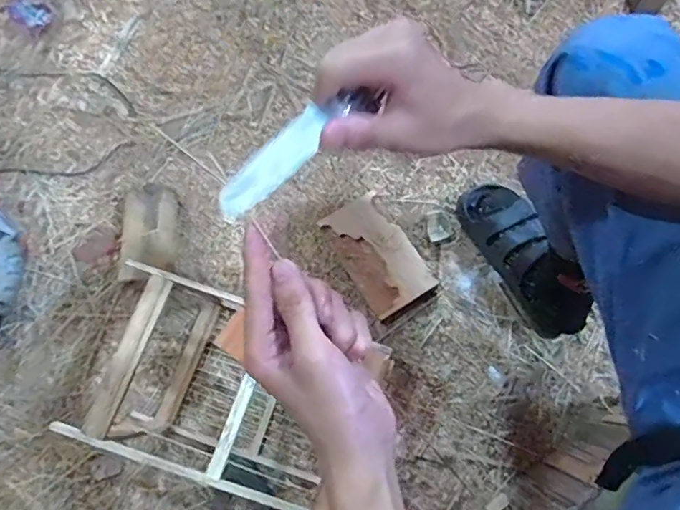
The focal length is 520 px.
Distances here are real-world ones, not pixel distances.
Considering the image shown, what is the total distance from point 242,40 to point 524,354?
775 millimetres

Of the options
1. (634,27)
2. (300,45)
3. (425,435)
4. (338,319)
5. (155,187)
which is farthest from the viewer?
(300,45)

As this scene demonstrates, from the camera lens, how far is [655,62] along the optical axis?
0.386m

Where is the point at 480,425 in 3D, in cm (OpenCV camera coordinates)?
(21.7, 26.3, 79.3)

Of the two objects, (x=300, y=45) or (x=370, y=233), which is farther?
(x=300, y=45)

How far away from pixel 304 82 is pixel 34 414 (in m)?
0.726

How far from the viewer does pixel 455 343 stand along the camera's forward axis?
82.7 cm

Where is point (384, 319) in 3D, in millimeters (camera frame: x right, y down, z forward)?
(73, 105, 846)

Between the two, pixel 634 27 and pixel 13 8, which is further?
pixel 13 8

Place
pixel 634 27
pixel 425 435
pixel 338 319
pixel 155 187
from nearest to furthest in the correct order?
pixel 338 319
pixel 634 27
pixel 425 435
pixel 155 187

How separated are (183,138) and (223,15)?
10.68 inches

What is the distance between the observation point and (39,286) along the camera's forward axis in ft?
3.008

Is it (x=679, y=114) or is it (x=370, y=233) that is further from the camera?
(x=370, y=233)

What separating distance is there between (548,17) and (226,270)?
2.406ft

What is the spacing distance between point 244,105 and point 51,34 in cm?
41.7

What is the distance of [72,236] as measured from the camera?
0.941m

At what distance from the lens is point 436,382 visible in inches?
32.47

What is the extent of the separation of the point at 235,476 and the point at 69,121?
0.747m

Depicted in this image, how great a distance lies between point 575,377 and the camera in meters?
0.783

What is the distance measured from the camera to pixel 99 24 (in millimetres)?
1054

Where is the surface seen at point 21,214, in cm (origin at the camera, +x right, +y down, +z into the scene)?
(-55.8, -7.1, 96.3)

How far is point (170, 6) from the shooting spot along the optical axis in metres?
1.054

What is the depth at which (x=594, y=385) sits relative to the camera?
0.774m
